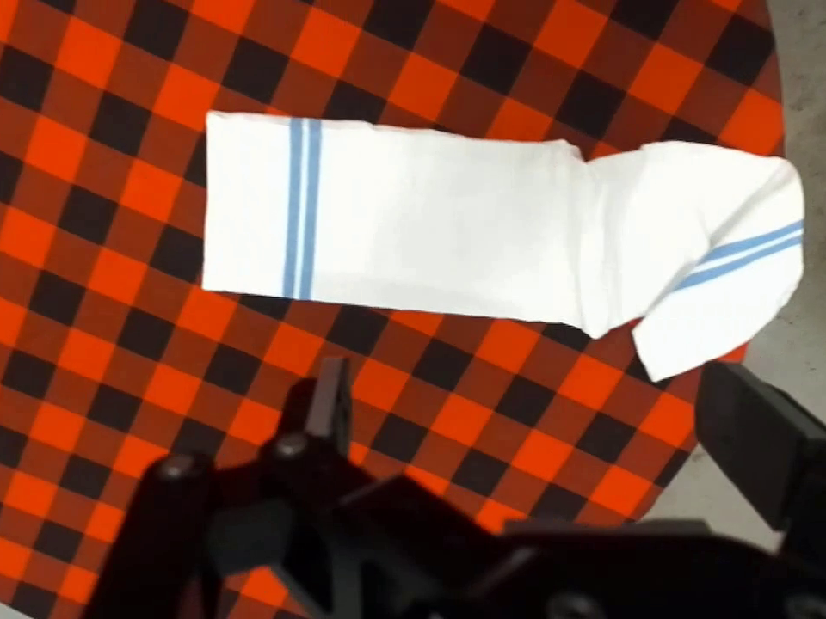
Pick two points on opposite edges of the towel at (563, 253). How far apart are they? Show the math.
Physical span ≈ 47.0 cm
Opposite edges: (204, 230), (802, 269)
Span in pixels = √((802 − 204)² + (269 − 230)²) = 599 px
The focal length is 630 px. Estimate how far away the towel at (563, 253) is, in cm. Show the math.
Depth = focal length × physical span / span in pixels = 630 × 47.0 / 599 = 49.4 cm
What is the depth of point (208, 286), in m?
0.531
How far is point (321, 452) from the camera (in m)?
0.113
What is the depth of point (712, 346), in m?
0.514
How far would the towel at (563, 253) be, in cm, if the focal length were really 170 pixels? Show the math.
Depth = focal length × physical span / span in pixels = 170 × 47.0 / 599 = 13.3 cm
